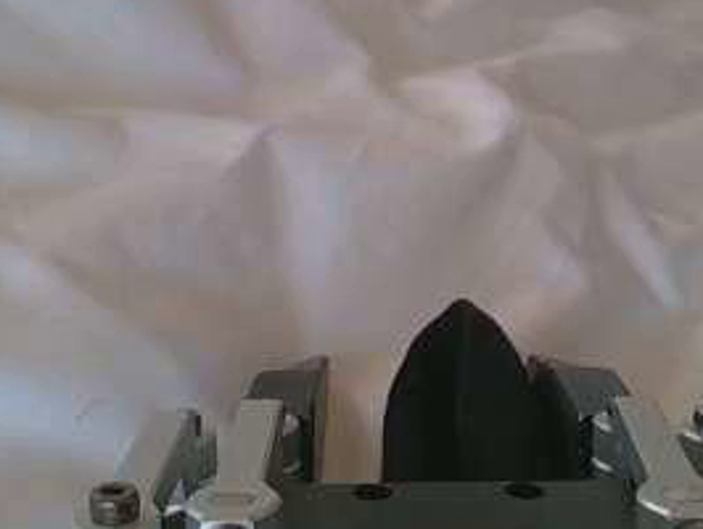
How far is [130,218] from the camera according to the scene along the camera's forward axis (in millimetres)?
217

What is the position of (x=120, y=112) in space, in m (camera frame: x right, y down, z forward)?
(-0.056, -0.037, 0.253)

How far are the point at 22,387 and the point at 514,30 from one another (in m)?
0.365

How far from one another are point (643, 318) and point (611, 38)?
0.955 feet

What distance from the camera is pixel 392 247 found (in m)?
0.246

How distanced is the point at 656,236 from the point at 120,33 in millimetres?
175

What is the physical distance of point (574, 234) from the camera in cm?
28.1

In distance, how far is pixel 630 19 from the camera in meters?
0.593

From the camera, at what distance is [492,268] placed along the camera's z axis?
0.837ft

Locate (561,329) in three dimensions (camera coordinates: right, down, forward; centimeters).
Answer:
(5.1, 1.5, 25.6)

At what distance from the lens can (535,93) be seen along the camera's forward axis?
39.9 centimetres

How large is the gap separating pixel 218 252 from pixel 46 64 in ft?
0.262

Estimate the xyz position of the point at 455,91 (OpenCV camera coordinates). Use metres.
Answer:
(0.036, -0.060, 0.355)

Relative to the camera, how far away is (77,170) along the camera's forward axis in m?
0.225

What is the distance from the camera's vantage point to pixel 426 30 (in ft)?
1.425

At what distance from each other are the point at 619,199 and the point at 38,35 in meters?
0.183

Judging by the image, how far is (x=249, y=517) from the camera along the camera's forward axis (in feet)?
0.408

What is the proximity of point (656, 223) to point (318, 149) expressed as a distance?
13.2 centimetres
